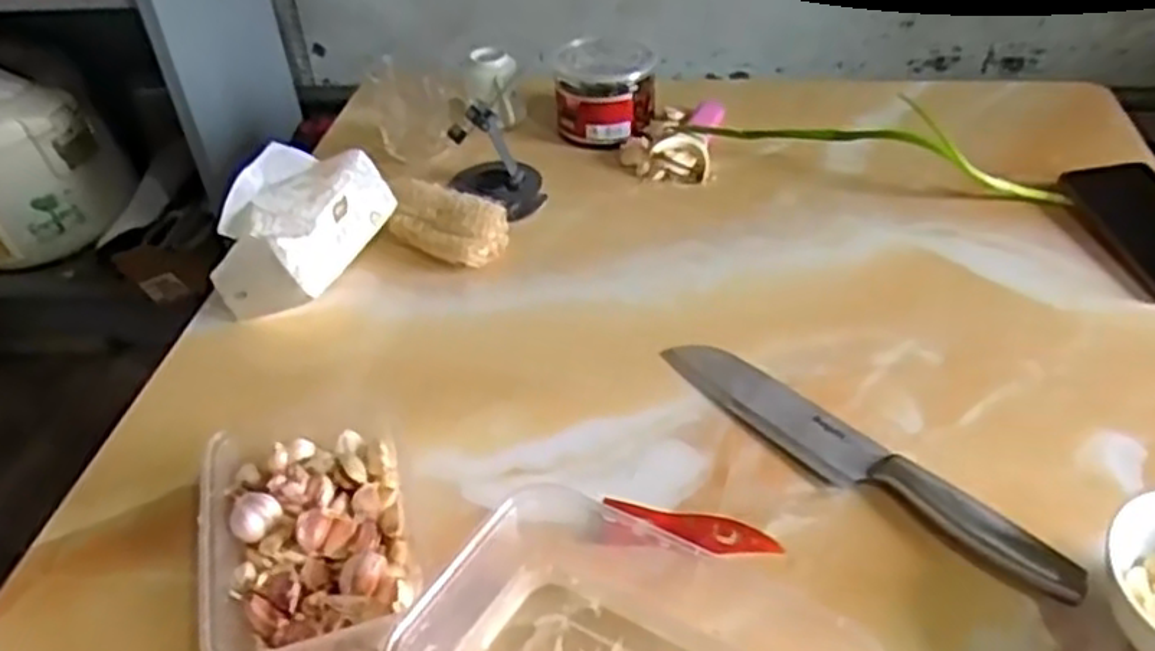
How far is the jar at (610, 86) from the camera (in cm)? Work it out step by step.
Edges: (603, 38), (603, 149)
True size parallel to the image plane ≈ 10.8 cm
Size in pixels = 149 - 38 = 111 px
Focal length ≈ 920 px
Depth = focal length × true size / size in pixels = 920 × 10.8 / 111 = 89.5 cm
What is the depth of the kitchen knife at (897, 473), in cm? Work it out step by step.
Edges: (665, 350), (1084, 599)
True size parallel to the image plane ≈ 30.4 cm
Size in pixels = √((1084 - 665)² + (599 - 350)²) = 487 px
Depth = focal length × true size / size in pixels = 920 × 30.4 / 487 = 57.4 cm
